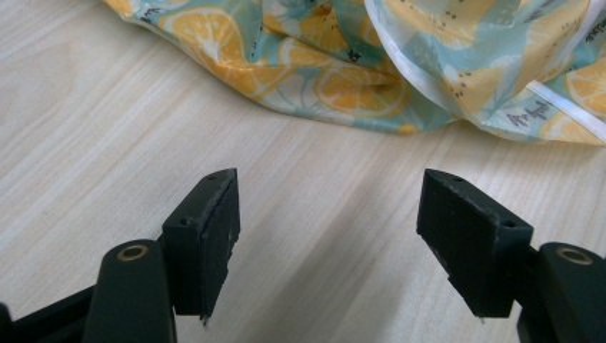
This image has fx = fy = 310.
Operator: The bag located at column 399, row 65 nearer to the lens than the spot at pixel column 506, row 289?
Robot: nope
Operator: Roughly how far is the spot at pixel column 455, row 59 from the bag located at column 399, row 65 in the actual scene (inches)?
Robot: approximately 0.9 inches
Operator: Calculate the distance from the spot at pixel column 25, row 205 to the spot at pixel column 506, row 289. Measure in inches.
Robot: approximately 6.6 inches
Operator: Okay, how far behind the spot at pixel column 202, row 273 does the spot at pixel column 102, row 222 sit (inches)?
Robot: approximately 2.2 inches
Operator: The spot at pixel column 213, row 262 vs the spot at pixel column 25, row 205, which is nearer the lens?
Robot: the spot at pixel column 213, row 262
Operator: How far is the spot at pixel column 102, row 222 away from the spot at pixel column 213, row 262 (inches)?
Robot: approximately 3.0 inches
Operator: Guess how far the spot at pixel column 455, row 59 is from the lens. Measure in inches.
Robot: approximately 4.7 inches
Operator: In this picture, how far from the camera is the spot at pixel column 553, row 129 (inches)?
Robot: approximately 5.1 inches
